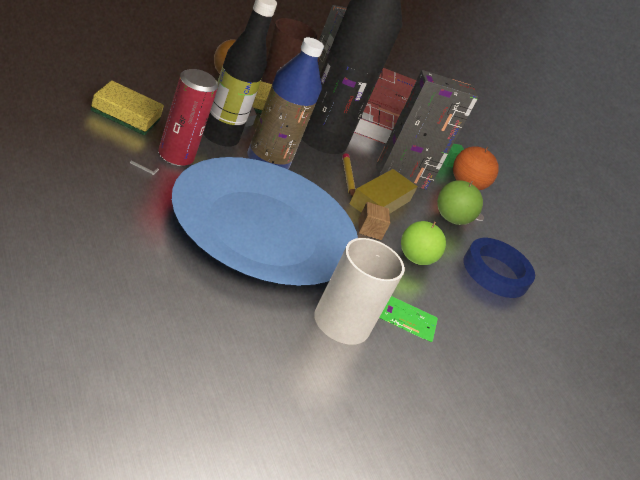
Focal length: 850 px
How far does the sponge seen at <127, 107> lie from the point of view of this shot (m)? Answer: 1.23
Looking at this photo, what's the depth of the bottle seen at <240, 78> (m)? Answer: 1.23
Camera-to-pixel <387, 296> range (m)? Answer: 1.02
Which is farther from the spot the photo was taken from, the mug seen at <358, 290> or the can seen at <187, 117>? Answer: can
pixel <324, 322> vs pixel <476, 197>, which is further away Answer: pixel <476, 197>
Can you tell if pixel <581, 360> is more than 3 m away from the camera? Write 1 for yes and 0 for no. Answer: 0
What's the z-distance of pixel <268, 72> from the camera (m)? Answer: 1.48
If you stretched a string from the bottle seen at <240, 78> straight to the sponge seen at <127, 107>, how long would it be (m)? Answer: 0.17
